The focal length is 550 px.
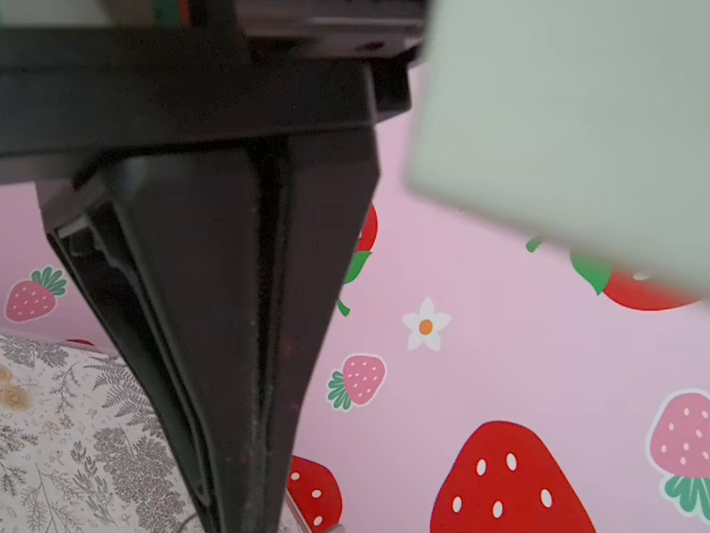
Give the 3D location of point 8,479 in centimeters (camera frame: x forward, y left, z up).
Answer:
(44.9, 32.9, -19.0)

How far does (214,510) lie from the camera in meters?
0.105

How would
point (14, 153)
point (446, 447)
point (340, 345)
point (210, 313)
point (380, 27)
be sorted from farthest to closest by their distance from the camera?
point (340, 345), point (446, 447), point (380, 27), point (210, 313), point (14, 153)

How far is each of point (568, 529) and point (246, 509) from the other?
1.788 ft

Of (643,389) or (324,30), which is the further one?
(643,389)

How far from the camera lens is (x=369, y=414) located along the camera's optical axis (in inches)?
28.38

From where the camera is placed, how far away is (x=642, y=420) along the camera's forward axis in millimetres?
555

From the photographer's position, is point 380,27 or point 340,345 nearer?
point 380,27

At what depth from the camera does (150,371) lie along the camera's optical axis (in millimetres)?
111

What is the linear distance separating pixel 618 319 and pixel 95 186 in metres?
0.593

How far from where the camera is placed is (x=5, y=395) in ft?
1.750

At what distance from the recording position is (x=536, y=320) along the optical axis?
0.636 metres

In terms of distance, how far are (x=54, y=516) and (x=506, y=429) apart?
47.0cm

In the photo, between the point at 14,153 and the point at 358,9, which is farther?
the point at 358,9

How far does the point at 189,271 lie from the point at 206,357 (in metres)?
0.014

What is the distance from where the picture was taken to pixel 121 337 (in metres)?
0.112

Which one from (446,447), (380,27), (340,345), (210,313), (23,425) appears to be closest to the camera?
(210,313)

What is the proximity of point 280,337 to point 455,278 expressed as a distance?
62.6 cm

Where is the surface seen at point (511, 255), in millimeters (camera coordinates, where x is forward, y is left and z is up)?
(673, -165, 8)

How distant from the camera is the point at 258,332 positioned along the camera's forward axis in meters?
0.092

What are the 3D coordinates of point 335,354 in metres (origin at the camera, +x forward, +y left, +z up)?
(0.782, 0.033, -0.118)

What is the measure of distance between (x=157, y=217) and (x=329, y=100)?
0.033m

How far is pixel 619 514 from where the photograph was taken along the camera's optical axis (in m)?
0.542
